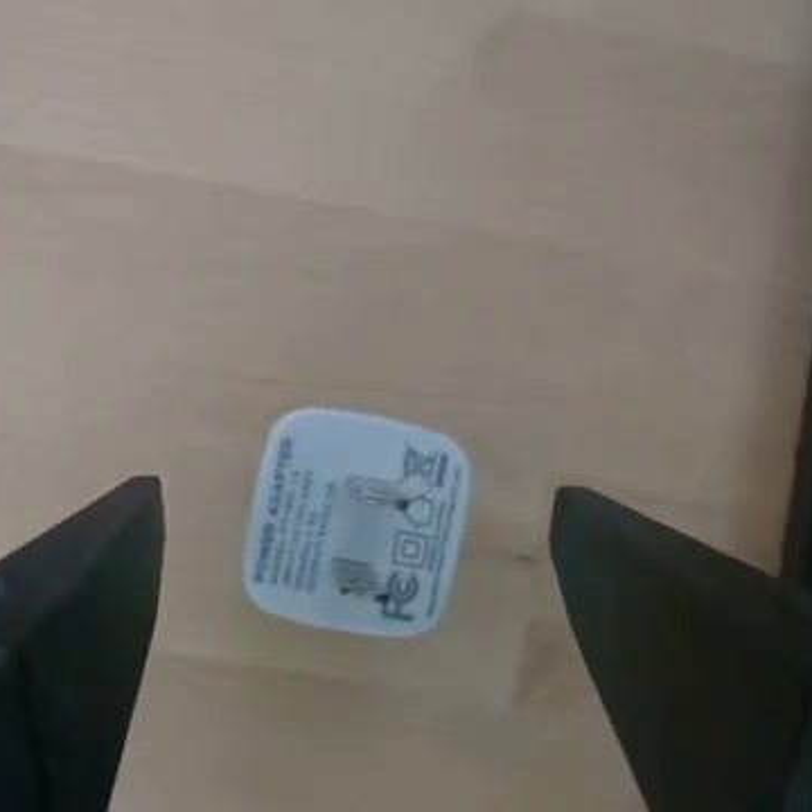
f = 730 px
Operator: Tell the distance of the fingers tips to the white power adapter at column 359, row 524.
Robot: It's 0.025 m.
